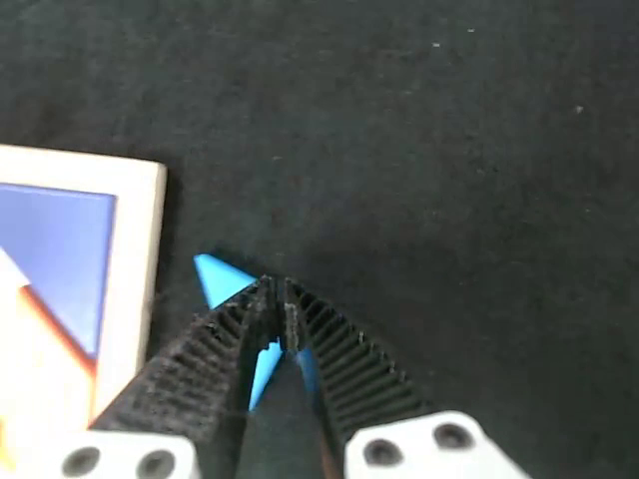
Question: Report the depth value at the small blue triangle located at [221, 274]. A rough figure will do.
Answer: 133 mm

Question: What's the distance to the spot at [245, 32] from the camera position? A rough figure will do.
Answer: 136 mm

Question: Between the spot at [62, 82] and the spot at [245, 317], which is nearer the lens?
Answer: the spot at [245, 317]

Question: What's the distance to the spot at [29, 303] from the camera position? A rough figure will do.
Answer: 133 mm

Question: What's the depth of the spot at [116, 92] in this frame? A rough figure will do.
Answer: 136 mm

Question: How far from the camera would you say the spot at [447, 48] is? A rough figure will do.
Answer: 137 mm

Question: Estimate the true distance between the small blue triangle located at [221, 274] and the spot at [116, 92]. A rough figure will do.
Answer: 63 mm

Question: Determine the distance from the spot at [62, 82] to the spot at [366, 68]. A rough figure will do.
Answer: 91 mm

